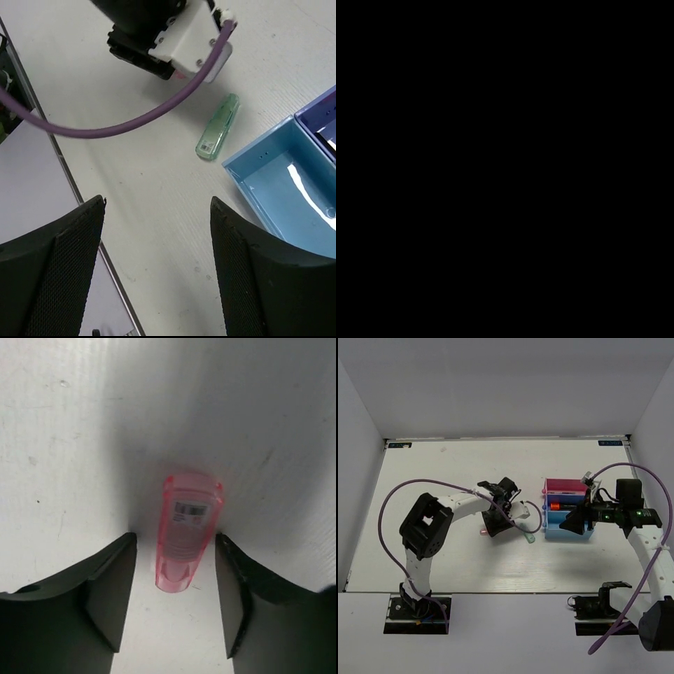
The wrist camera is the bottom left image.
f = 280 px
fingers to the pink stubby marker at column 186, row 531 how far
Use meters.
0.022

